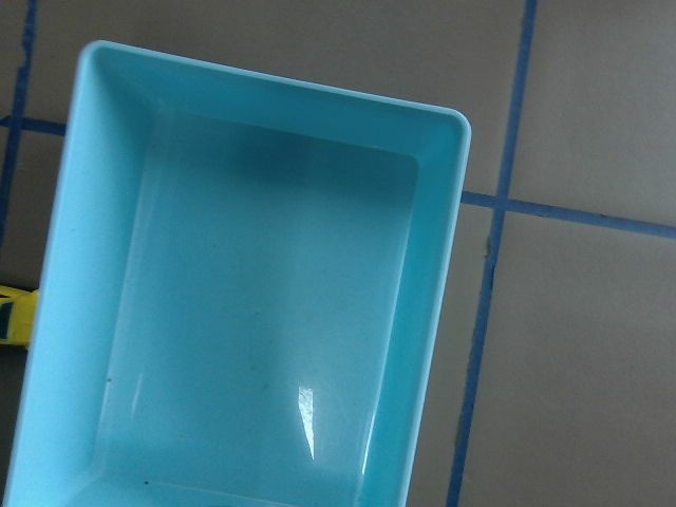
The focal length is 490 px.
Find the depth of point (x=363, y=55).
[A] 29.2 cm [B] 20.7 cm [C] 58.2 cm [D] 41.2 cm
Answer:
D
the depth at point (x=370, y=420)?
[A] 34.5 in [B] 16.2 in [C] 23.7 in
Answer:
B
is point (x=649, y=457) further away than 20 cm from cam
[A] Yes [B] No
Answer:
A
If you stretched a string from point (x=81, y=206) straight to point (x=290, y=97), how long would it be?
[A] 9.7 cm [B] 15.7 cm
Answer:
B
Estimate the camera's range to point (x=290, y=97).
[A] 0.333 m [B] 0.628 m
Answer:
A
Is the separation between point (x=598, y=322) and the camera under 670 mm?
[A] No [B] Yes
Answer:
B
